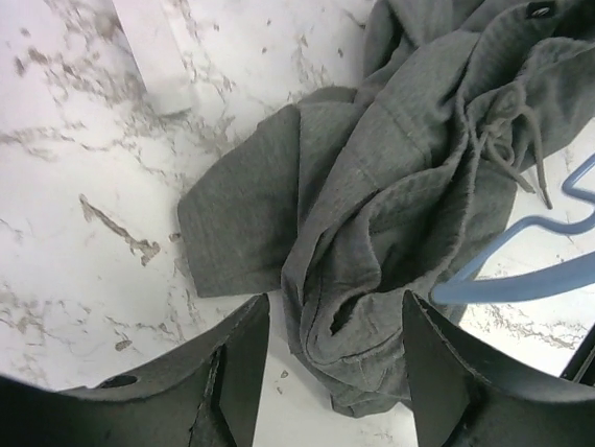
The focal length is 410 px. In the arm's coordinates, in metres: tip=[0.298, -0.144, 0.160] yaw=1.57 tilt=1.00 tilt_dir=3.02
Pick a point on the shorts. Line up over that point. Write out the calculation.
Shorts: pixel (418, 200)
Spot straight below the gripper: (305, 301)
Offset right in the picture ≈ 0.071 m
Offset up in the picture ≈ 0.064 m
Picture right, in the arm's axes = (cos(yaw), sin(yaw)) = (cos(1.57), sin(1.57)) = (0.001, 1.000)
Picture up, in the arm's axes = (-sin(yaw), cos(yaw)) = (-1.000, 0.001)
Move = offset right · picture right + offset up · picture up = 0.071 · (0.001, 1.000) + 0.064 · (-1.000, 0.001) = (-0.064, 0.071) m
Target = tip + move = (0.298, -0.144) + (-0.064, 0.071) = (0.234, -0.073) m
Distance to move = √((-0.064)² + 0.071²) = 0.096 m
Lined up to begin with (within 0.02 m)? 0.096 ≥ 0.02, so no
